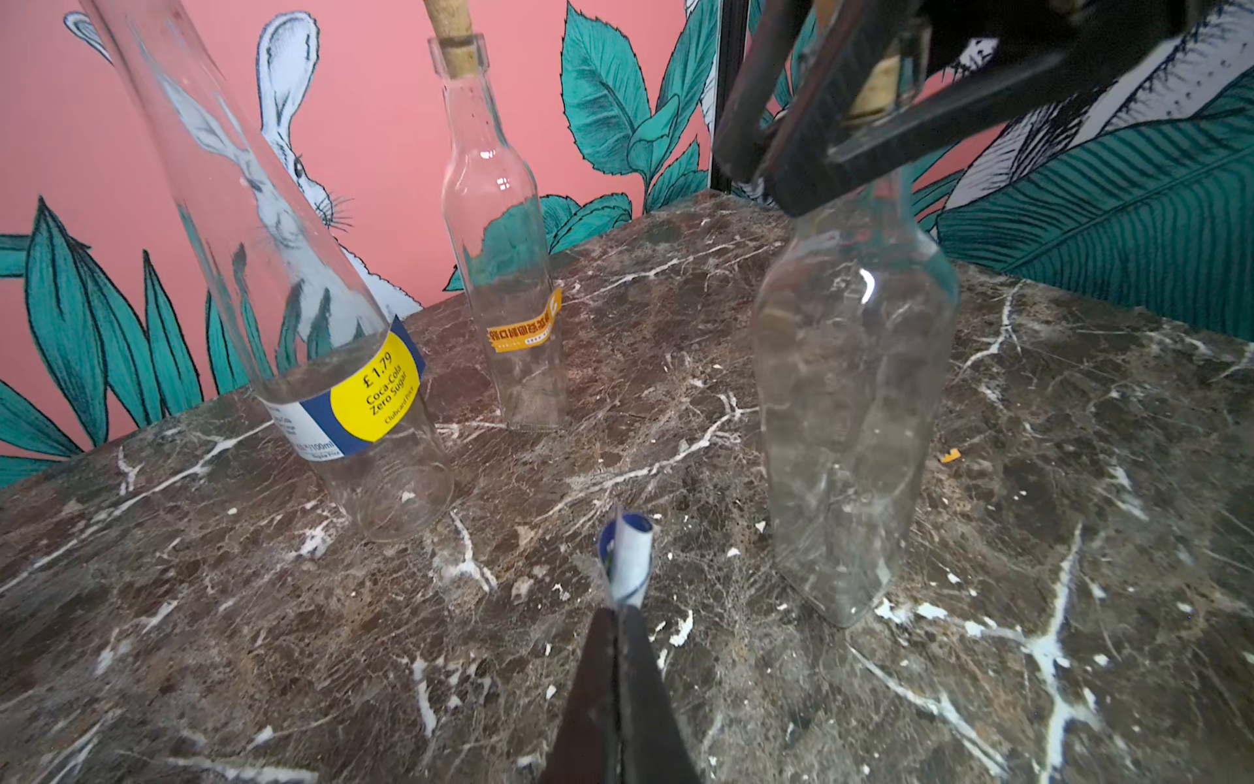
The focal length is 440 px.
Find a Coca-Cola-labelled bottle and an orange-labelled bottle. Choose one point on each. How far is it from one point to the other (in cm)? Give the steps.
Coca-Cola-labelled bottle: at (320, 326), depth ≈ 21.9 cm
Orange-labelled bottle: at (507, 223), depth ≈ 27.2 cm
Difference in the image plane ≈ 10.4 cm
Depth difference = 27.2 − 21.9 = 5.3 cm
Distance = √(difference in the image plane² + depth difference²) = √(10.4² + 5.3²) = 11.7 cm
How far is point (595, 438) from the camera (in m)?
0.368
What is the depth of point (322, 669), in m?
0.252
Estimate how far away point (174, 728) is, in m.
0.235
